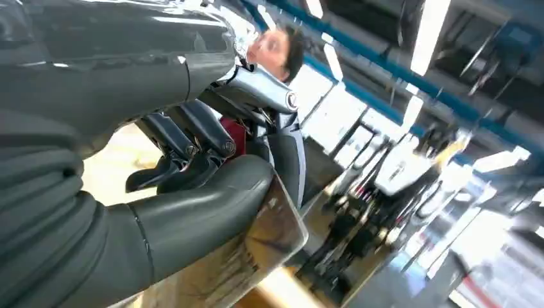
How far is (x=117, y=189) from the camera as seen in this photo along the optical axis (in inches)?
17.35

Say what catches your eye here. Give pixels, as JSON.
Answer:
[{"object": "card", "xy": [256, 247]}]
